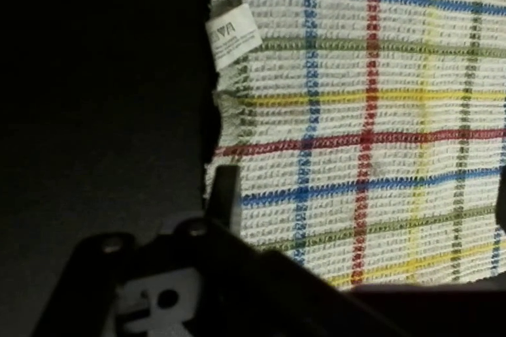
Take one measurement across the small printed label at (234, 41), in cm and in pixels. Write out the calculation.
Real size ≈ 2.2 cm
Edge pixels: (220, 15), (242, 56)
Size in pixels = √((242 - 220)² + (56 - 15)²) = 47 px
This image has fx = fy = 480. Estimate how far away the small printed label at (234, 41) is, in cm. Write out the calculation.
Distance = focal length · real size / size in pixels = 480 · 2.2 / 47 = 22.5 cm
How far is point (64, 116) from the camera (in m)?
0.208
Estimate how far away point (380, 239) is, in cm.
29.9
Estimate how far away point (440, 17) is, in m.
0.296
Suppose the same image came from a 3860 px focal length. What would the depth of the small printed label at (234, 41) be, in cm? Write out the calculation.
Distance = focal length · real size / size in pixels = 3860 · 2.2 / 47 = 180.7 cm
